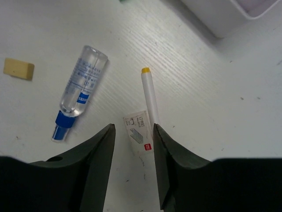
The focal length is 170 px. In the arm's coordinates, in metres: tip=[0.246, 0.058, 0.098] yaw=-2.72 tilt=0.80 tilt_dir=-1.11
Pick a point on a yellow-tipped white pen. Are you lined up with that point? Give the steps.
Yellow-tipped white pen: pixel (150, 99)
Spot straight below the gripper: (138, 116)
Offset right in the picture ≈ 0.015 m
Offset up in the picture ≈ 0.022 m
Picture right, in the arm's axes = (cos(yaw), sin(yaw)) = (cos(-2.72), sin(-2.72)) = (-0.912, -0.409)
Picture up, in the arm's axes = (-sin(yaw), cos(yaw)) = (0.409, -0.912)
Move = offset right · picture right + offset up · picture up = 0.015 · (-0.912, -0.409) + 0.022 · (0.409, -0.912) = (-0.005, -0.026) m
Target = tip + move = (0.246, 0.058) + (-0.005, -0.026) = (0.241, 0.032) m
Length of the move = √((-0.005)² + (-0.026)²) = 0.026 m
Lined up (within 0.02 m)? 0.026 ≥ 0.02, so no
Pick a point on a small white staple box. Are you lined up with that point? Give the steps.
Small white staple box: pixel (139, 133)
Spot straight below the gripper: (138, 116)
Offset right in the picture ≈ 0.000 m
Offset up in the picture ≈ -0.022 m
Picture right, in the arm's axes = (cos(yaw), sin(yaw)) = (cos(-2.72), sin(-2.72)) = (-0.912, -0.409)
Picture up, in the arm's axes = (-sin(yaw), cos(yaw)) = (0.409, -0.912)
Move = offset right · picture right + offset up · picture up = 0.000 · (-0.912, -0.409) + (-0.022) · (0.409, -0.912) = (-0.009, 0.020) m
Target = tip + move = (0.246, 0.058) + (-0.009, 0.020) = (0.237, 0.078) m
Length of the move = √((-0.009)² + 0.020²) = 0.022 m
Lined up (within 0.02 m)? 0.022 ≥ 0.02, so no
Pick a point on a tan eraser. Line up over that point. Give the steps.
Tan eraser: pixel (19, 69)
Spot straight below the gripper: (138, 116)
Offset right in the picture ≈ -0.160 m
Offset up in the picture ≈ 0.061 m
Picture right, in the arm's axes = (cos(yaw), sin(yaw)) = (cos(-2.72), sin(-2.72)) = (-0.912, -0.409)
Picture up, in the arm's axes = (-sin(yaw), cos(yaw)) = (0.409, -0.912)
Move = offset right · picture right + offset up · picture up = -0.160 · (-0.912, -0.409) + 0.061 · (0.409, -0.912) = (0.171, 0.010) m
Target = tip + move = (0.246, 0.058) + (0.171, 0.010) = (0.417, 0.068) m
Length of the move = √(0.171² + 0.010²) = 0.171 m
Lined up already (within 0.02 m)? 0.171 ≥ 0.02, so no
